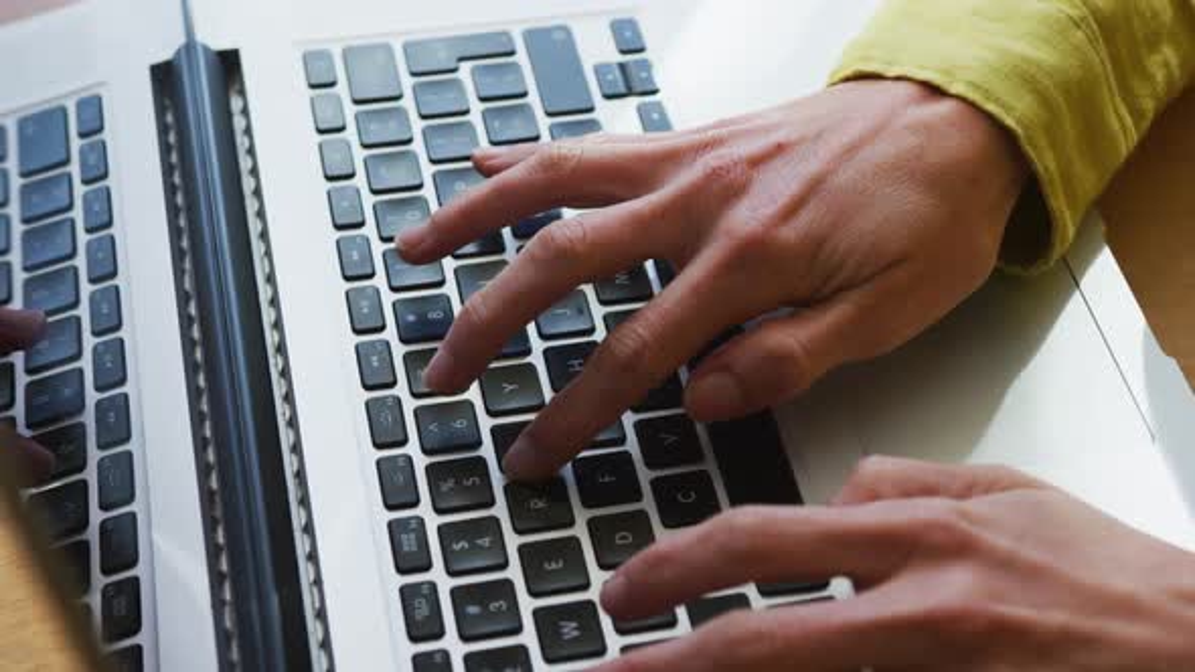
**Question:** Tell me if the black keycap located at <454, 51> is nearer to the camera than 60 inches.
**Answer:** yep

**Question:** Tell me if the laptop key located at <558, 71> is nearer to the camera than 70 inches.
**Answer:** yep

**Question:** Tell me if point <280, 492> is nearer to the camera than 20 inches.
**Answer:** nope

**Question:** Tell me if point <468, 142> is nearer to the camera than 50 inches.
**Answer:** yep

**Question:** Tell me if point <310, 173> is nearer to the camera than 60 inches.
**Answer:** yep

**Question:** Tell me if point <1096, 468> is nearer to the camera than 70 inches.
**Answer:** yep

